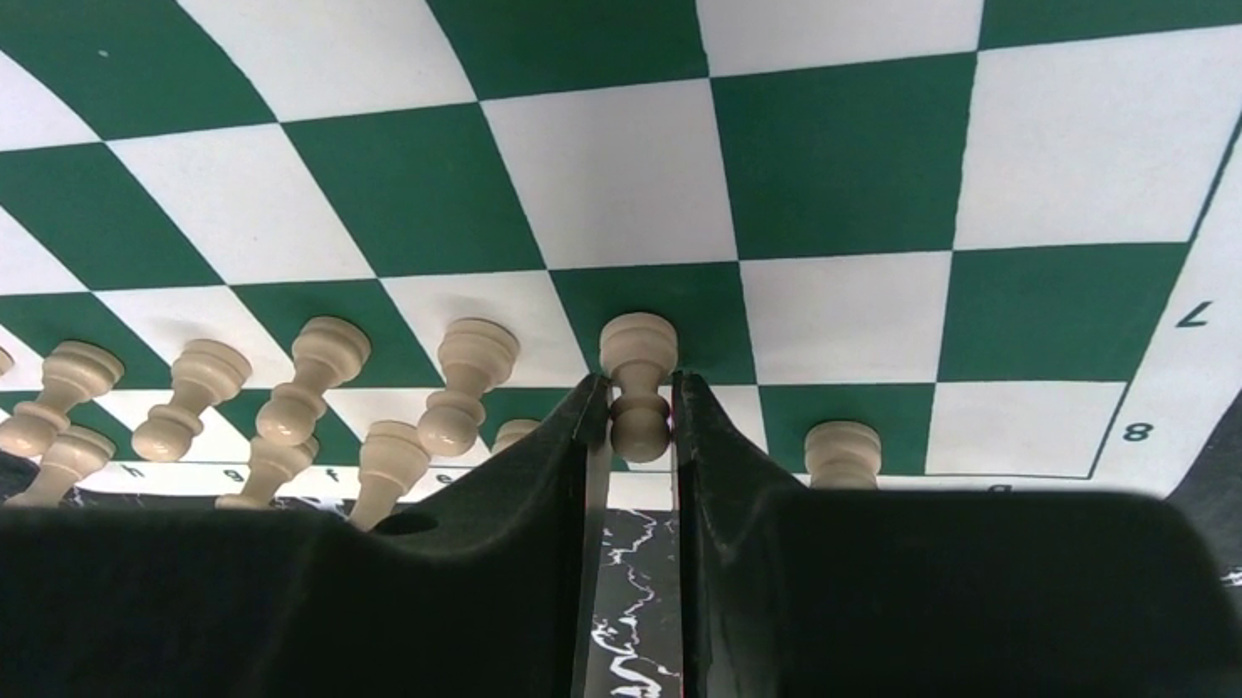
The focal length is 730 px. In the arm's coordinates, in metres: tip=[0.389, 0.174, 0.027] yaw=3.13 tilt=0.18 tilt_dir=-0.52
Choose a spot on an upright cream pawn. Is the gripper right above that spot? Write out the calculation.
Upright cream pawn: at (640, 351)
Spot straight below the gripper: (637, 388)
Gap right in the picture ~ 0.001 m
Gap up in the picture ~ 0.011 m
Picture right, in the arm's axes = (cos(yaw), sin(yaw)) = (cos(3.13), sin(3.13)) = (-1.000, 0.012)
Picture up, in the arm's axes = (-sin(yaw), cos(yaw)) = (-0.012, -1.000)
Move = gap right * picture right + gap up * picture up = 0.001 * (-1.000, 0.012) + 0.011 * (-0.012, -1.000) = (-0.001, -0.011) m
Goal = tip + move = (0.389, 0.174) + (-0.001, -0.011) = (0.388, 0.163) m
Distance to move = sqrt((-0.001)**2 + (-0.011)**2) = 0.011 m
Lined up (within 0.02 m)? 0.011 < 0.02, so yes
